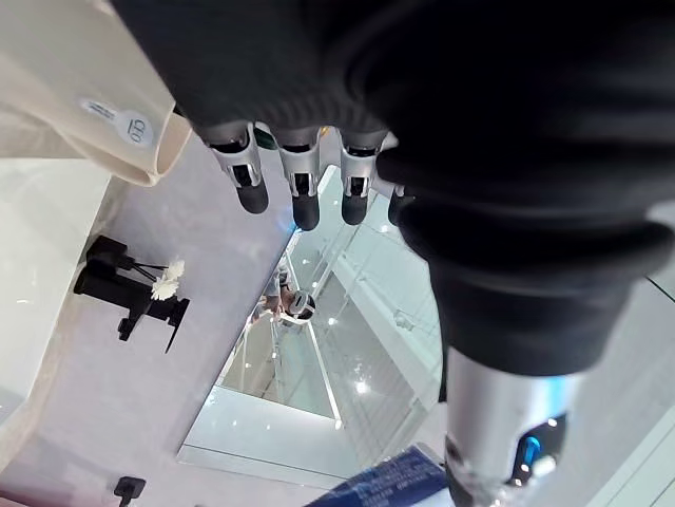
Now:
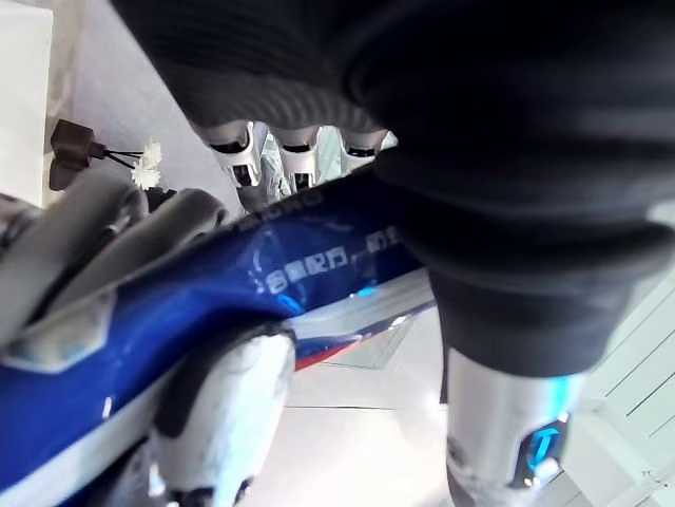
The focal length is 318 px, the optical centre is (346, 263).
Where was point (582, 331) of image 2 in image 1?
on the gripper
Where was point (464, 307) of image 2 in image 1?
on the gripper
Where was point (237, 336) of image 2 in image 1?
moved
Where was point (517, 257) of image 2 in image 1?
on the gripper
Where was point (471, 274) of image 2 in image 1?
on the gripper
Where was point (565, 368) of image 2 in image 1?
on the gripper
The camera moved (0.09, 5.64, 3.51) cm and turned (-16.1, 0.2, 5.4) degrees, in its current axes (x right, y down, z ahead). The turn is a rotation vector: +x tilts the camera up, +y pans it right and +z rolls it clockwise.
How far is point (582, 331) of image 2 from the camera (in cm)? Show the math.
In image 1: it moves with the camera, so can't triangulate
Estimated depth ≈ 6.2 cm
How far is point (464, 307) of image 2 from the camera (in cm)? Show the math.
In image 1: it moves with the camera, so can't triangulate
Estimated depth ≈ 6.7 cm
